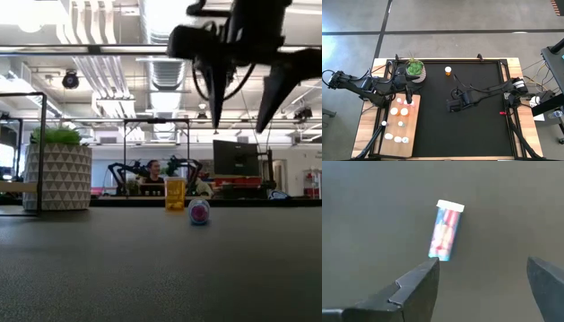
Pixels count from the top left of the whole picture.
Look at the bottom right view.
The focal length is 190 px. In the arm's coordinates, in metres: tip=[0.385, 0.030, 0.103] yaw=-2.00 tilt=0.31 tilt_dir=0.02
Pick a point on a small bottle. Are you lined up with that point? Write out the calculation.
Small bottle: at (445, 231)
Going straight down, the gripper lands at: (492, 243)
Error right in the image: about -0.051 m
Error up in the image: about 0.015 m
Image right, in the arm's axes = (cos(yaw), sin(yaw)) = (cos(-2.00), sin(-2.00)) = (-0.416, -0.909)
Image up, in the arm's axes = (-sin(yaw), cos(yaw)) = (0.909, -0.416)
Move = error right * image right + error up * image up = -0.051 * (-0.416, -0.909) + 0.015 * (0.909, -0.416) = (0.035, 0.040) m
Goal = tip + move = (0.385, 0.030) + (0.035, 0.040) = (0.420, 0.070) m
Distance to move = sqrt(0.035^2 + 0.040^2) = 0.053 m
Lined up (within 0.02 m)? 0.053 >= 0.02, so no
